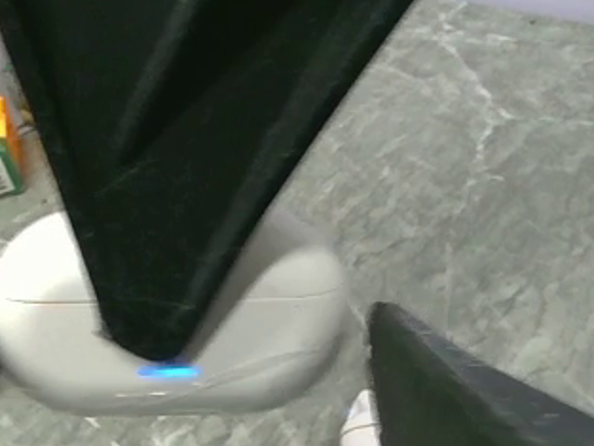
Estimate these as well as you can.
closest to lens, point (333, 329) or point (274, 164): point (274, 164)
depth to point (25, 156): 70 cm
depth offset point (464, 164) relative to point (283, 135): 49 cm
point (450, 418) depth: 10 cm
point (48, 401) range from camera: 13 cm
